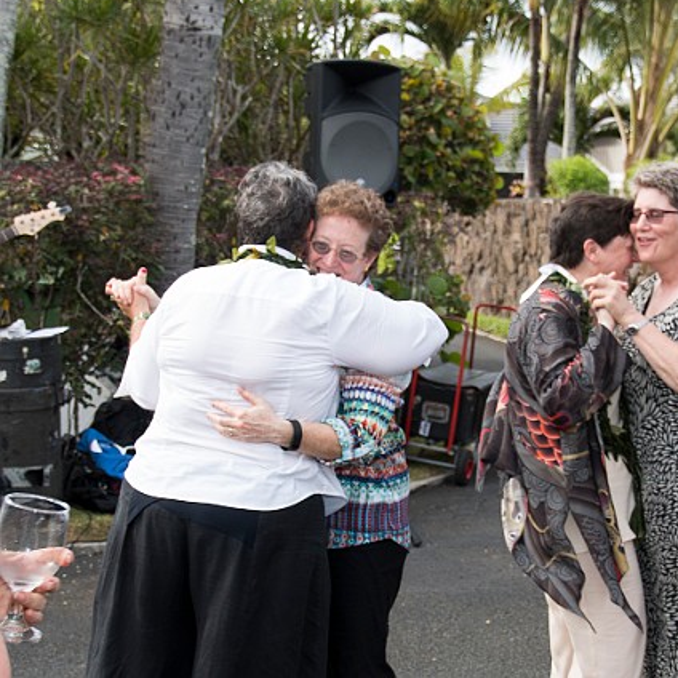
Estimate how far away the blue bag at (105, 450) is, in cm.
655.1
